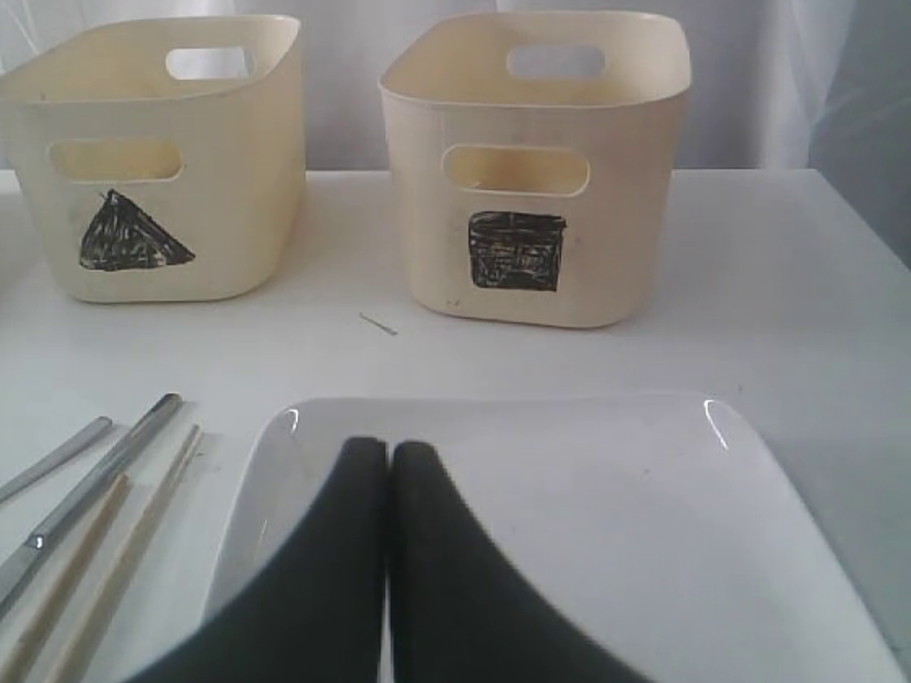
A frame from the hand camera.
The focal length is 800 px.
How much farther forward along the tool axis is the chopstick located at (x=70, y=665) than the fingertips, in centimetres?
About 14 centimetres.
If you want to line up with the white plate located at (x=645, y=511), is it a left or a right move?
Right.
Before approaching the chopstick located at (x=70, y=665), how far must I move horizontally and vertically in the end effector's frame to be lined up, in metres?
Left 0.12 metres, down 0.18 metres.
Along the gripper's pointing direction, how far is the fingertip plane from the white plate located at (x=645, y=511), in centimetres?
About 21 centimetres.
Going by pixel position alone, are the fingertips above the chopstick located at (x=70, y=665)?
Yes.
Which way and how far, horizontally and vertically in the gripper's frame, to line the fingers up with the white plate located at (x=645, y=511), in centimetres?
Right 12 centimetres, down 16 centimetres.
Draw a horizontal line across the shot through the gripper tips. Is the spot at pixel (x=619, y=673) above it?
No.
